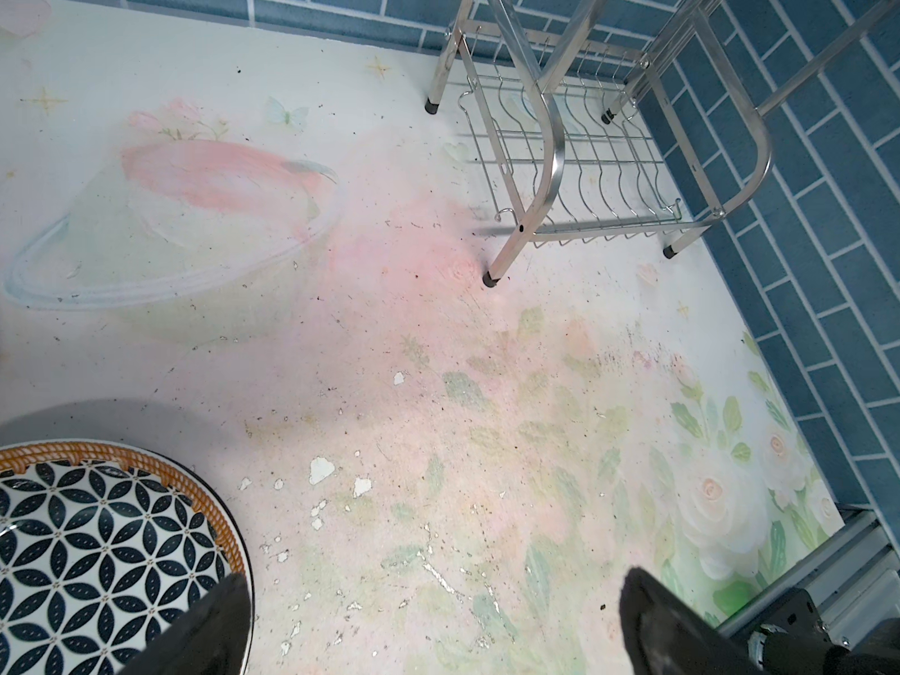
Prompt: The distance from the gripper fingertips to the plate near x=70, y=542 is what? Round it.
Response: 26 centimeters

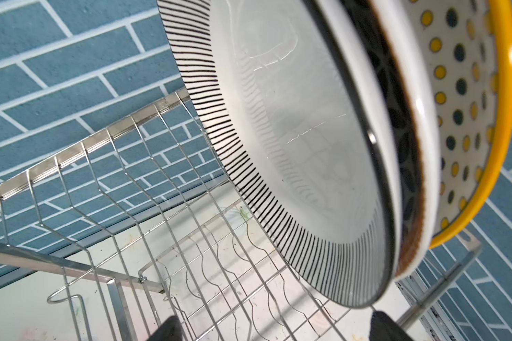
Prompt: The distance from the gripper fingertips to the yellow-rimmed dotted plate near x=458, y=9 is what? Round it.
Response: 12 centimeters

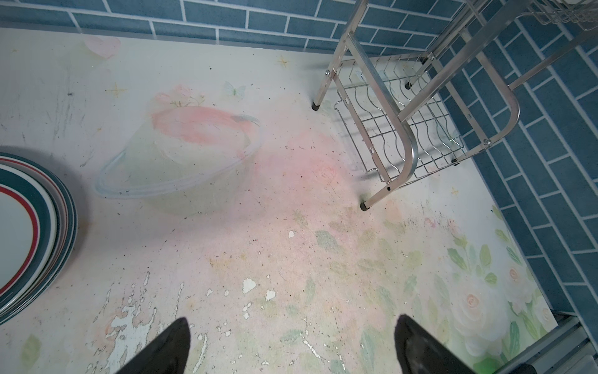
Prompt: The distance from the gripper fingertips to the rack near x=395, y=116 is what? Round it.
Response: 28 centimeters

